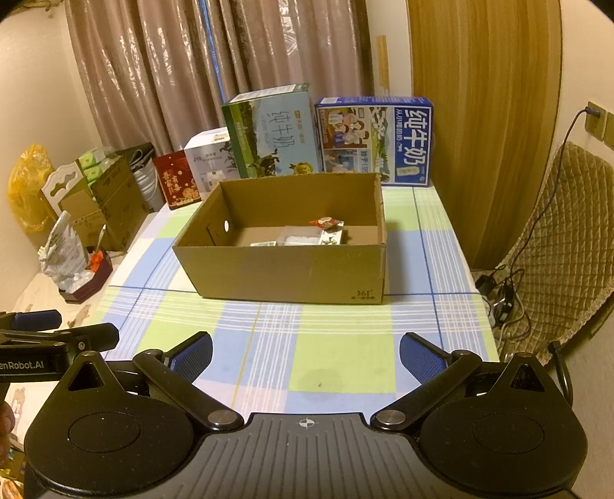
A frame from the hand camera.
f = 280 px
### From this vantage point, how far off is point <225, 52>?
Close to 44.7 inches.

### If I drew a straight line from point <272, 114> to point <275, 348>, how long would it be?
Close to 19.1 inches.

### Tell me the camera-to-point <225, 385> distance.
About 15.0 inches from the camera.

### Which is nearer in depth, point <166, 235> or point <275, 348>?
Point <275, 348>, by the look of it.

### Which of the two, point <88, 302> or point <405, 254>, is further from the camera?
It would be point <88, 302>.

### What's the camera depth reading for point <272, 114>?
Looks like 22.5 inches.

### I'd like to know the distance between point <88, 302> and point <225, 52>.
Close to 53.4 inches.

